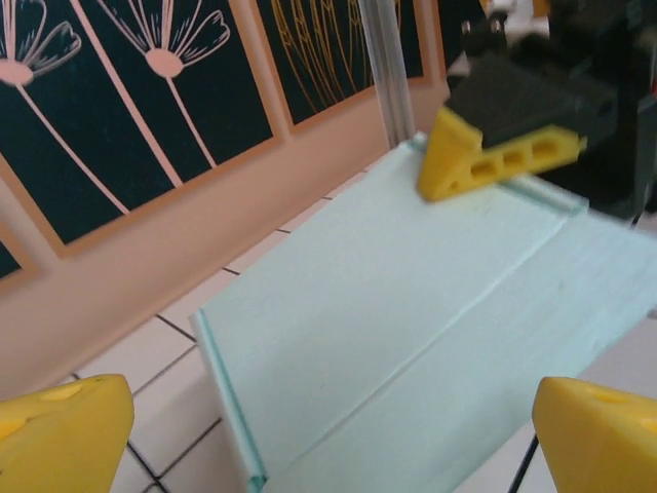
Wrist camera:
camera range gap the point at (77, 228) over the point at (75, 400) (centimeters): 36
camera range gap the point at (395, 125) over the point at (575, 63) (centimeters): 60
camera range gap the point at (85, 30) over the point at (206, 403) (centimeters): 7
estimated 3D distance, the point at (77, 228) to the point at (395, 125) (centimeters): 56
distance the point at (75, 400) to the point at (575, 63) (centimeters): 20
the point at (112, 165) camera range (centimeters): 45
